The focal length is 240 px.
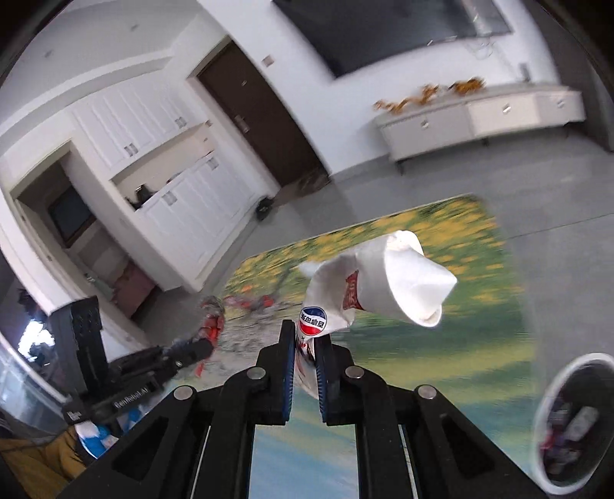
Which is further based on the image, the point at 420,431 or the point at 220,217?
the point at 220,217

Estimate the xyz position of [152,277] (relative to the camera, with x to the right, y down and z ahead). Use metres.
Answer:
(-1.750, 0.110, 2.357)

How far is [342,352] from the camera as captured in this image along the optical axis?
0.090 metres

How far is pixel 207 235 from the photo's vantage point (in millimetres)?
2173

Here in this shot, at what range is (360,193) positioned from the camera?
5.258 ft

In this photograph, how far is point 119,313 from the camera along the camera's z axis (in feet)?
6.237

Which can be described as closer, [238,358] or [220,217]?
[238,358]

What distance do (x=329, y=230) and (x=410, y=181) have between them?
0.635 metres

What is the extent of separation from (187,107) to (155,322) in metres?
2.480

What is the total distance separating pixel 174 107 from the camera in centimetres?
188.7

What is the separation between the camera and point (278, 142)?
247.0cm

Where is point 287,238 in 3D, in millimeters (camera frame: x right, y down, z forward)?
(-117, -212, 1732)

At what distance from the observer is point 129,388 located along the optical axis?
132 millimetres

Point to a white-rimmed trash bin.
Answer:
(568, 418)

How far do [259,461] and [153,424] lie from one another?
0.803 ft

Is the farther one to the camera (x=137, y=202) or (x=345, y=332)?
(x=137, y=202)

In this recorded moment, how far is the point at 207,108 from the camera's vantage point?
2152mm

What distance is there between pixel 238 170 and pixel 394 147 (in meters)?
1.912
